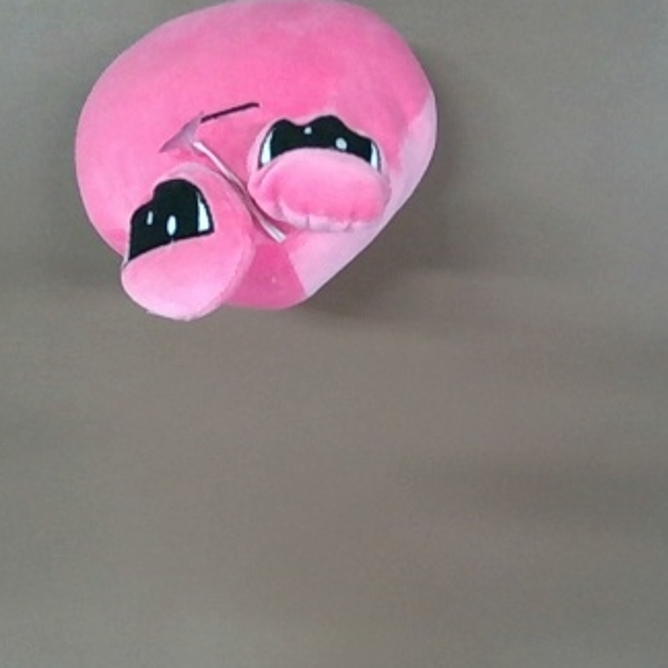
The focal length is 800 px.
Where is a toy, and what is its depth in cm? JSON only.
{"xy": [260, 132], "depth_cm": 32.0}
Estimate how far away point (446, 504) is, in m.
0.568
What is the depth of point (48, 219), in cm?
49.6
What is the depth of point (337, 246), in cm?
36.5
